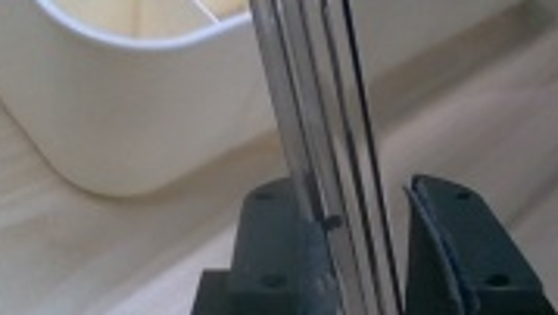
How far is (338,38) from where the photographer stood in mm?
78

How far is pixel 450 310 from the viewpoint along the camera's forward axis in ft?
0.265

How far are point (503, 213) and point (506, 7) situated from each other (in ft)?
0.429

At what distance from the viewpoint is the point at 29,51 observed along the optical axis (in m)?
0.188

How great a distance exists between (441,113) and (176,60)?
0.158 m

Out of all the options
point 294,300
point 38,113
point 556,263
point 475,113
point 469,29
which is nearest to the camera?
point 294,300

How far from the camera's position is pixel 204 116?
20.8 cm

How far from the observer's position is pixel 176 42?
16.6 centimetres

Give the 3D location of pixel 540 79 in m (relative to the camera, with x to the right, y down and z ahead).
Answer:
(0.129, -0.038, 0.332)

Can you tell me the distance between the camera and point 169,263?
21.7cm

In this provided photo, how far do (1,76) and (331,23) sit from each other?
0.171 meters

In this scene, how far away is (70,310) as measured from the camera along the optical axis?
199 millimetres

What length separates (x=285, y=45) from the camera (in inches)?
3.08

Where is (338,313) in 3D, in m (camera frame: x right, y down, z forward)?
(0.008, 0.022, 0.093)

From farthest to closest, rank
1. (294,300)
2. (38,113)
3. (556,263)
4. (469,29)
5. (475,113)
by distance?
1. (469,29)
2. (475,113)
3. (556,263)
4. (38,113)
5. (294,300)

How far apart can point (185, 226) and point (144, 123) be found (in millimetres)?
48

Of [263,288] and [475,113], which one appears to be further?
[475,113]

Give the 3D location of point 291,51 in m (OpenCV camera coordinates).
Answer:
(0.001, -0.012, 0.078)

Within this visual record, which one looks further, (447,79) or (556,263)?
(447,79)

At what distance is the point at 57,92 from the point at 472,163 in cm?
17.2

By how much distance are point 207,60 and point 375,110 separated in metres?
0.120

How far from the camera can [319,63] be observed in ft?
0.255
